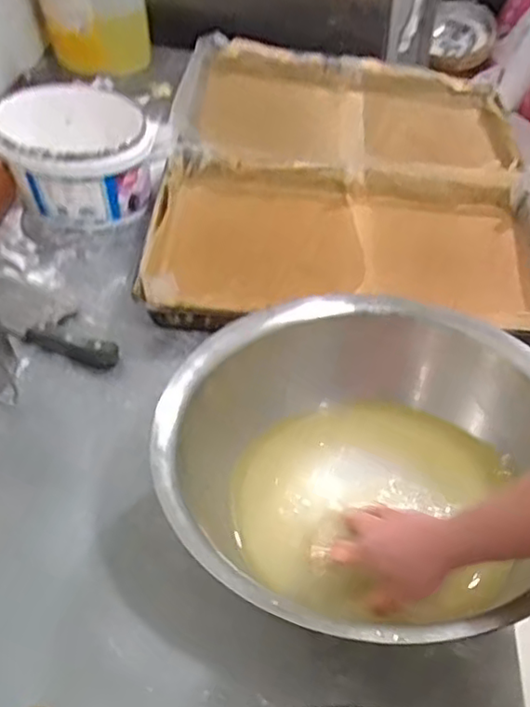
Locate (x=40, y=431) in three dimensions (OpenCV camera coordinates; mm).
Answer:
(-250, 98, 791)

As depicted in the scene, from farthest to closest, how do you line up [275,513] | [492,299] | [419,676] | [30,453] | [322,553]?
[492,299] > [30,453] > [275,513] > [322,553] > [419,676]

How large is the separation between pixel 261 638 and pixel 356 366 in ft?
1.063

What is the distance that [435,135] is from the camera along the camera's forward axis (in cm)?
138.1

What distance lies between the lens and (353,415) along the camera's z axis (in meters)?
0.727

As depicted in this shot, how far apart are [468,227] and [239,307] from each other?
483 mm

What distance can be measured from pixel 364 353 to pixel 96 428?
32.7cm

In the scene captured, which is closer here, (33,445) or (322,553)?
(322,553)

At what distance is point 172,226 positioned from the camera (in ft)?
3.142

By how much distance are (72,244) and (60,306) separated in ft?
0.525

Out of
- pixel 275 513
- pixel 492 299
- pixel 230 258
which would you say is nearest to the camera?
pixel 275 513

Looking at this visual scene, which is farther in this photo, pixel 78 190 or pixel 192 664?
pixel 78 190

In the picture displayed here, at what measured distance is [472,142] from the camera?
1.380 m

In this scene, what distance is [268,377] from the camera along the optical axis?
715mm

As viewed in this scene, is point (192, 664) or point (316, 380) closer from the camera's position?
point (192, 664)

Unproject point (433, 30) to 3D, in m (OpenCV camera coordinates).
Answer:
(0.659, -1.152, 2.668)

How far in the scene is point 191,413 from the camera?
68.4cm

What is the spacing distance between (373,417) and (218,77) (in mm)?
972

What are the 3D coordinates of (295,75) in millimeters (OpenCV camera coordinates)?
(82, -527, 1473)

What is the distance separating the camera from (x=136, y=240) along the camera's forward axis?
1.113 metres

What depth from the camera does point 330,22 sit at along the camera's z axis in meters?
1.644

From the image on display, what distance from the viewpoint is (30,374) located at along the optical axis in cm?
84.6

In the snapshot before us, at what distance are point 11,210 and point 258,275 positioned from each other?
0.398m
